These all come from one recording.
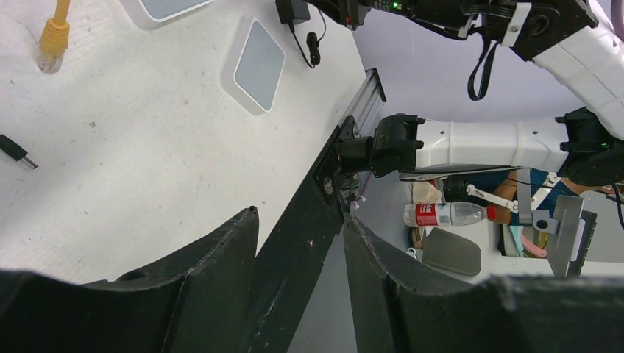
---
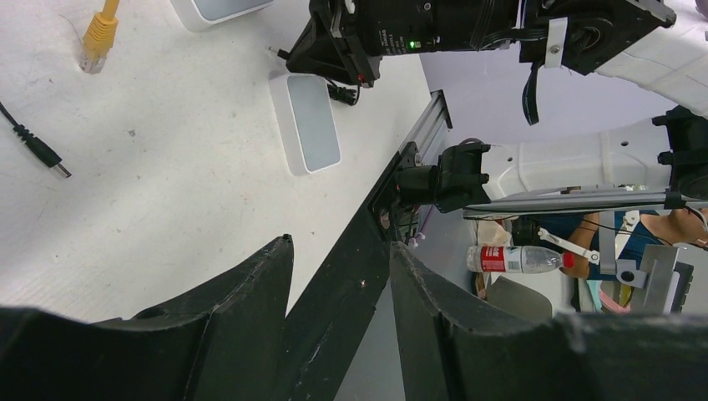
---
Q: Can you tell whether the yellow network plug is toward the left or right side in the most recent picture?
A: left
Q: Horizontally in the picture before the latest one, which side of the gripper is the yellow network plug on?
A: left
